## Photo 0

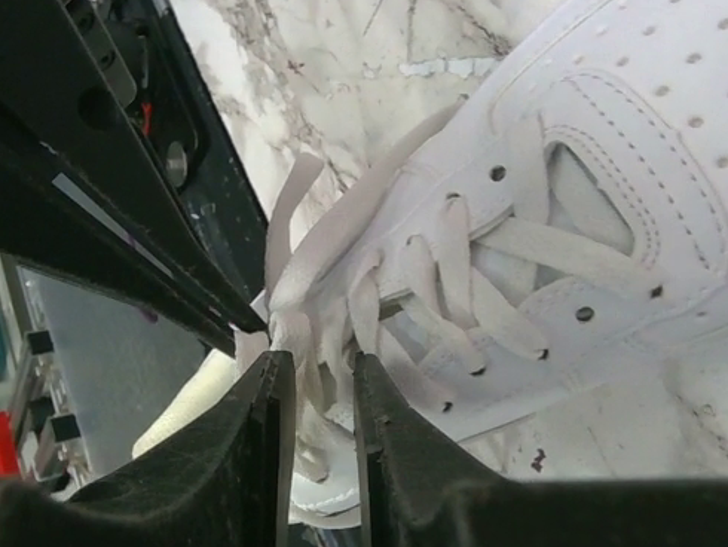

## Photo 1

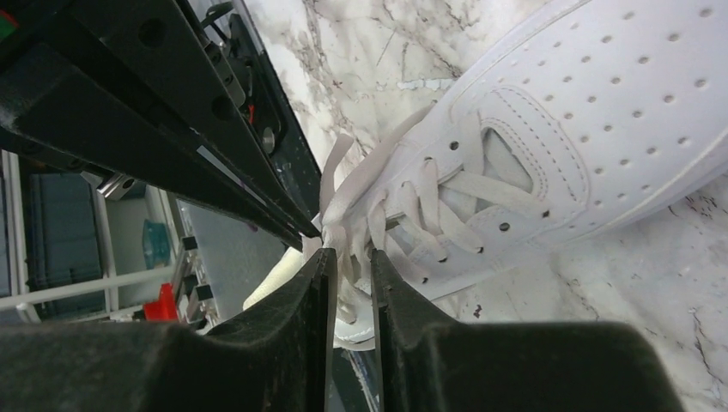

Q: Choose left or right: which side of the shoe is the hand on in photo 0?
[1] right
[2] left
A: 2
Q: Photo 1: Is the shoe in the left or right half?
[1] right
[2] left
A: 1
